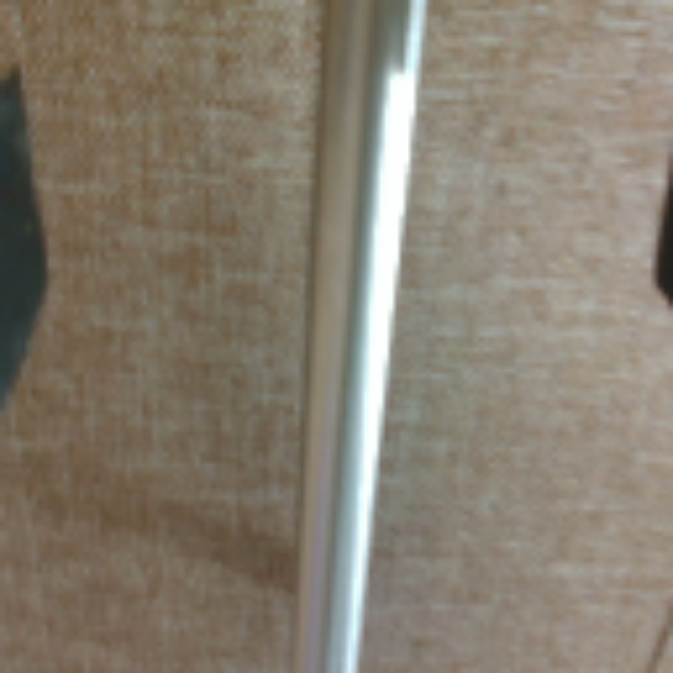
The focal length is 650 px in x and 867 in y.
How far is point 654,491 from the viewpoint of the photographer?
141mm

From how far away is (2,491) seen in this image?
0.13 meters
